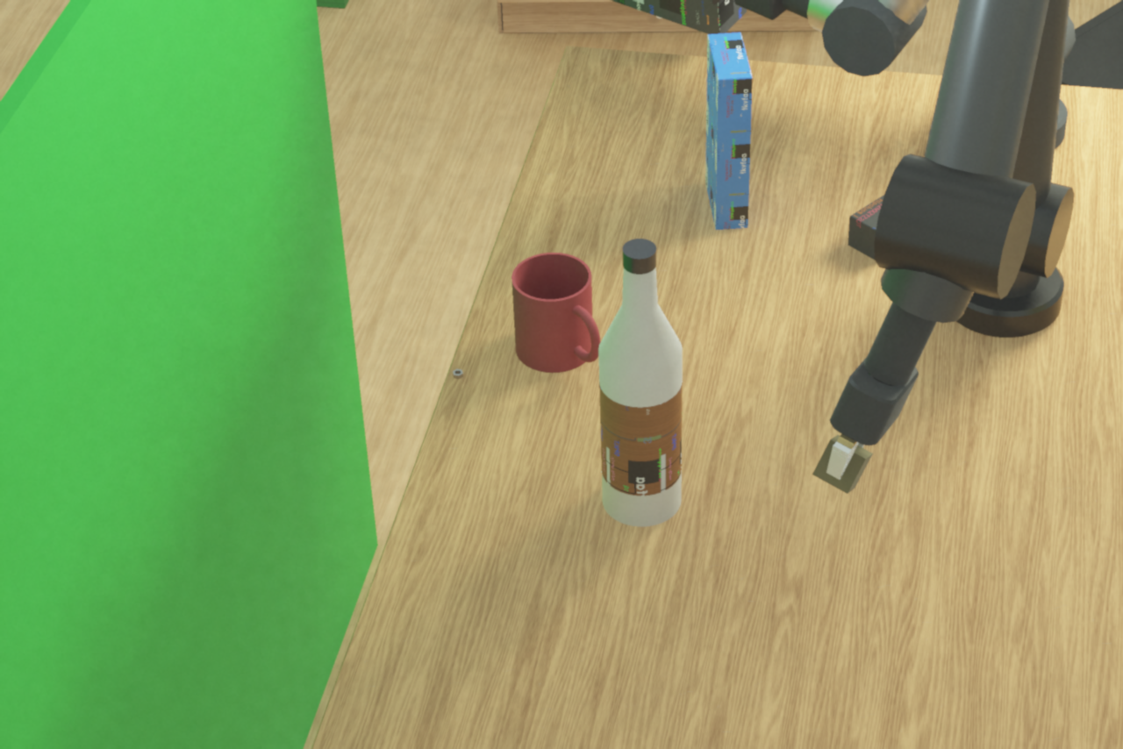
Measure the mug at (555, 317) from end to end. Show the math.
Physical size ≈ 12.4 cm
Edge pixels: (552, 252), (559, 372)
Apparent size = √((559 - 552)² + (372 - 252)²) = 120 px
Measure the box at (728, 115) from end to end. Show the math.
Physical size ≈ 21.5 cm
Edge pixels: (727, 228), (730, 33)
Apparent size = √((730 - 727)² + (228 - 33)²) = 195 px
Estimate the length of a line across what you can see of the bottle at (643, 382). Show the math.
Physical size ≈ 7.5 cm
Edge pixels: (599, 382), (682, 382)
Apparent size = 682 - 599 = 83 px
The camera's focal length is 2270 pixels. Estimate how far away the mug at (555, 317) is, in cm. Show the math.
Distance from the camera = focal length · physical size / apparent size = 2270 · 12.4 / 120 = 234.6 cm
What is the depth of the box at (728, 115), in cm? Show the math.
Distance from the camera = focal length · physical size / apparent size = 2270 · 21.5 / 195 = 250.3 cm
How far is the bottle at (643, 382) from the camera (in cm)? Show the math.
Distance from the camera = focal length · physical size / apparent size = 2270 · 7.5 / 83 = 205.1 cm
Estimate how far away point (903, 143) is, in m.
2.627
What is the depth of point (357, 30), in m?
4.621
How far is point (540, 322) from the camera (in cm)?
228.9
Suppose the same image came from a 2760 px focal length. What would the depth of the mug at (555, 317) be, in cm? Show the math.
Distance from the camera = focal length · physical size / apparent size = 2760 · 12.4 / 120 = 285.2 cm
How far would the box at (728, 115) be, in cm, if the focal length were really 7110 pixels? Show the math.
Distance from the camera = focal length · physical size / apparent size = 7110 · 21.5 / 195 = 783.9 cm
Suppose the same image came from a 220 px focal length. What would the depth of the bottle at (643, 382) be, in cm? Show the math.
Distance from the camera = focal length · physical size / apparent size = 220 · 7.5 / 83 = 19.9 cm
